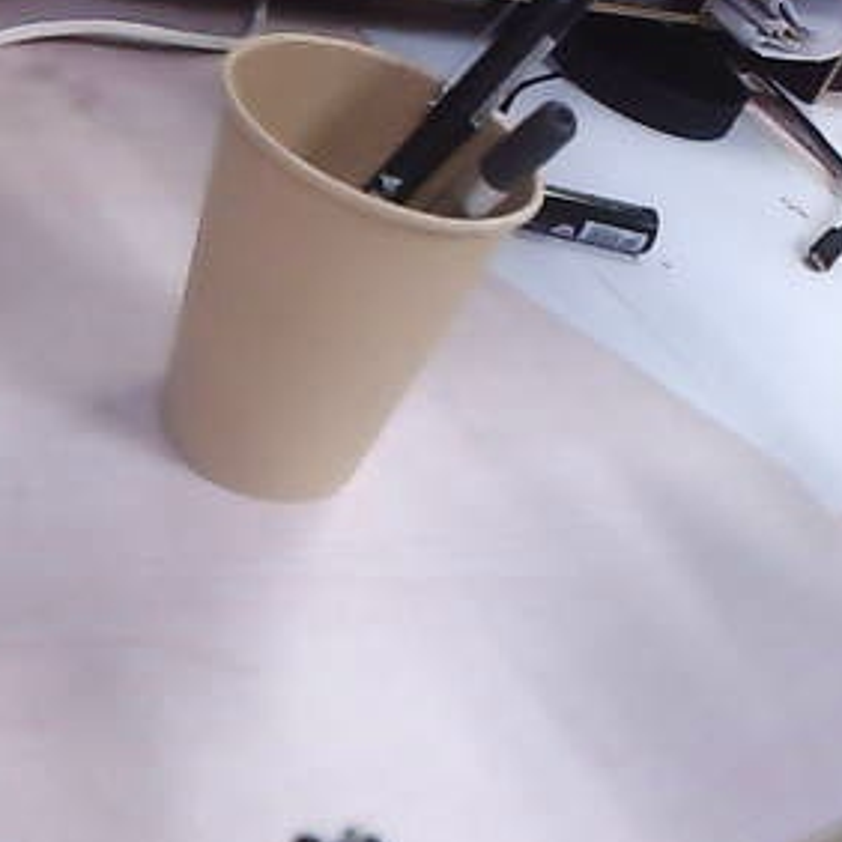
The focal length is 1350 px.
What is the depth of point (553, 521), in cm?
36.6
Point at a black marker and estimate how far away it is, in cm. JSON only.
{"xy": [553, 7], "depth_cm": 30.0}
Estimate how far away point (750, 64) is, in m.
0.740
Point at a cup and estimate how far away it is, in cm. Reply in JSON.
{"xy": [326, 291], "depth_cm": 28.5}
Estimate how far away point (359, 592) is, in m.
0.315
